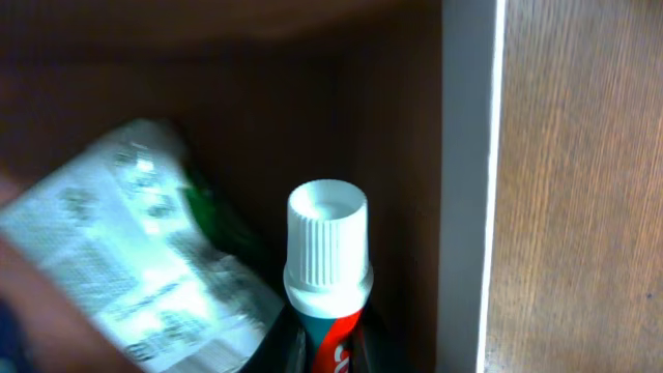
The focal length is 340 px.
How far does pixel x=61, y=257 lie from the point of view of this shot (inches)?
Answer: 3.8
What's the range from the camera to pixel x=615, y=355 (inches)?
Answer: 7.8
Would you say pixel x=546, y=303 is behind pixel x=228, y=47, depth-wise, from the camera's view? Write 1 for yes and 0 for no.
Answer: 1
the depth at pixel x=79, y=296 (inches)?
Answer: 3.9
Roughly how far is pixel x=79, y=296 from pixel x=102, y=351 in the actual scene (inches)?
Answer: 2.2
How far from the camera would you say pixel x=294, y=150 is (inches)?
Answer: 5.2
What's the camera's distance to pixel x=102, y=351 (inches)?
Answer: 5.4
